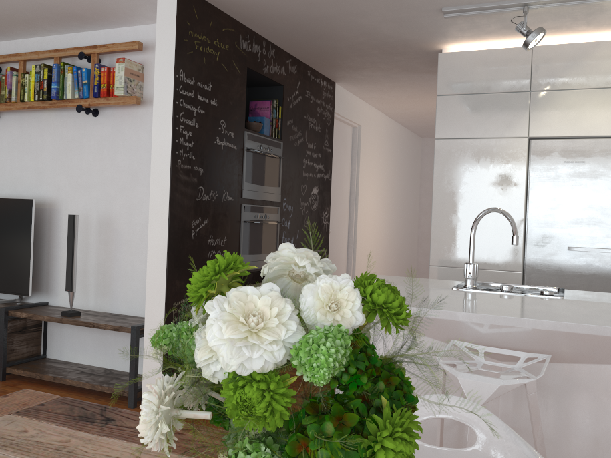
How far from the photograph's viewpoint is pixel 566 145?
3907 mm

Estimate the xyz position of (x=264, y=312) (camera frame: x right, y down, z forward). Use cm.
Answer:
(-4, 9, 64)

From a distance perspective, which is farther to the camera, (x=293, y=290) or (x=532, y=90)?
(x=532, y=90)

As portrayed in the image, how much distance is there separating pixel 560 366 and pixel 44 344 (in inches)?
145

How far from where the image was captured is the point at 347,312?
2.11ft

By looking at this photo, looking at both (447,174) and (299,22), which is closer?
(299,22)

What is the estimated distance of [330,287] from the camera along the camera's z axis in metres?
0.64

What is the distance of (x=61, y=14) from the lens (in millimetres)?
3951

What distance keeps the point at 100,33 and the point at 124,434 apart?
3.68 m

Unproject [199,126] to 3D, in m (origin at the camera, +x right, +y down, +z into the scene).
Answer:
(-0.64, -0.62, 3.57)

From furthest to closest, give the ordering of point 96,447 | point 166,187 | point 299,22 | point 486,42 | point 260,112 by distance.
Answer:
1. point 260,112
2. point 486,42
3. point 299,22
4. point 166,187
5. point 96,447

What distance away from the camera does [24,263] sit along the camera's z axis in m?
4.29

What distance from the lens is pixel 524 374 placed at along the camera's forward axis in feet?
6.66

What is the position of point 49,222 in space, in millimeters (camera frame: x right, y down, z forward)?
(-1917, -48, 4453)

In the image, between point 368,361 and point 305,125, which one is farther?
point 305,125

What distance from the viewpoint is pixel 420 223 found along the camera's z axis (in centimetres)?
893

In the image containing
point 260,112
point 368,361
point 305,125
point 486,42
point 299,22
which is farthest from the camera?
point 305,125

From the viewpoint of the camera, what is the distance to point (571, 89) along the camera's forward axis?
3889 mm

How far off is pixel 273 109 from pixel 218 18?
94cm

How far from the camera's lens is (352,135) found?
6.35m

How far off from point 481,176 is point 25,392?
333 cm

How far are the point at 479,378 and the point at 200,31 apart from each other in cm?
259

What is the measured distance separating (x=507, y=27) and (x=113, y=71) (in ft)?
8.64
